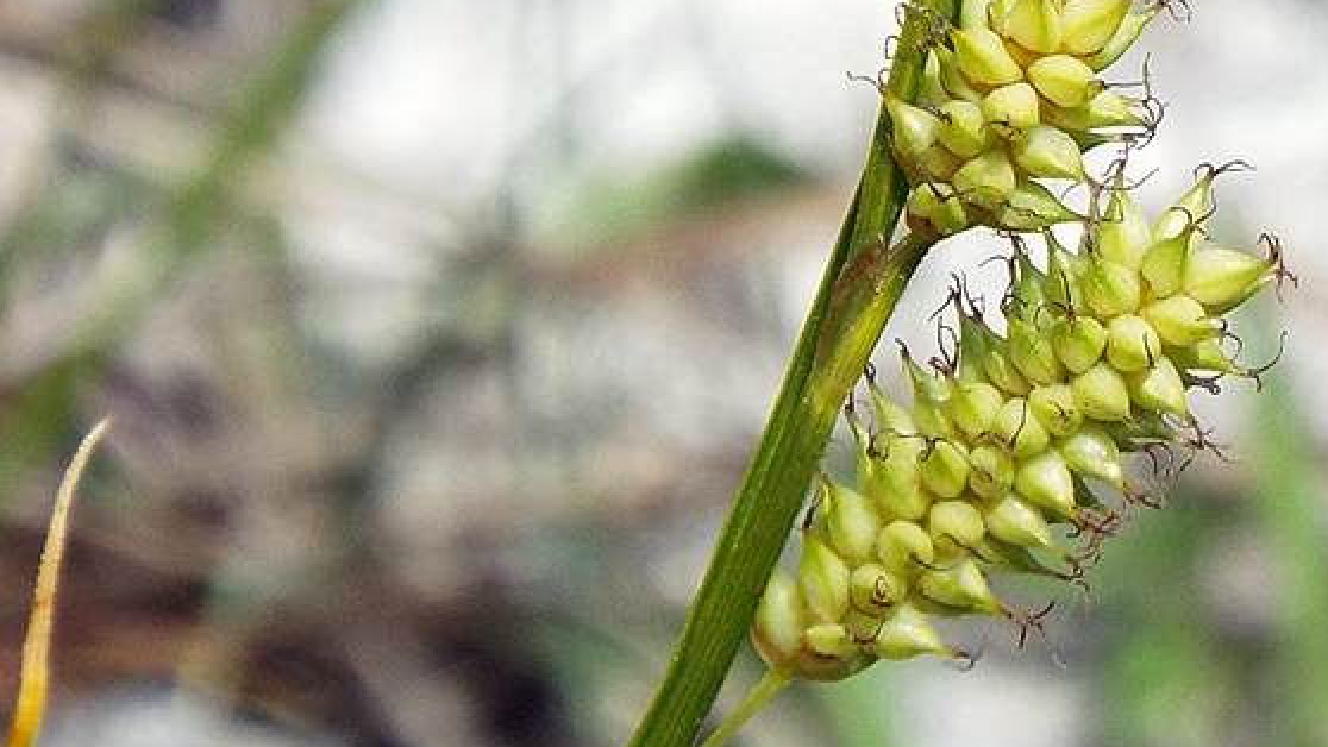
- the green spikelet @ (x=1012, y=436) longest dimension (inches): 0.6
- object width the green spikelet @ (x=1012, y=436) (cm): 0.6
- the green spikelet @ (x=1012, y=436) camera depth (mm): 77
